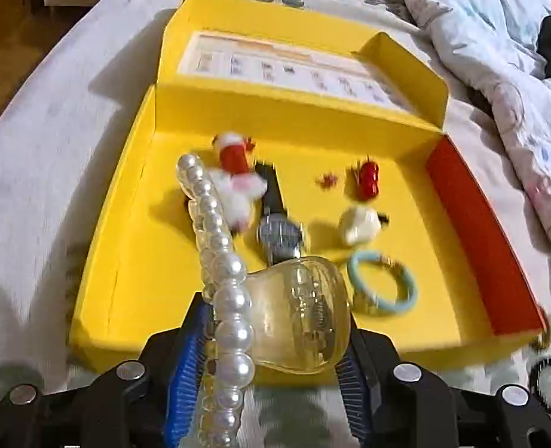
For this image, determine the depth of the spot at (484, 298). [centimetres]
30.2 cm.

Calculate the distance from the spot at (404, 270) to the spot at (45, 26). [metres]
1.622 m.

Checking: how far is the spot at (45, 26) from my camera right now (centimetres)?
115.9 cm.

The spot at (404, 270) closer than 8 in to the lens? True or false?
False.

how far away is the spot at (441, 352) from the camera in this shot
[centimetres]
21.0 cm.

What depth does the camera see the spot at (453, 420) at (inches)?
2.3 in.

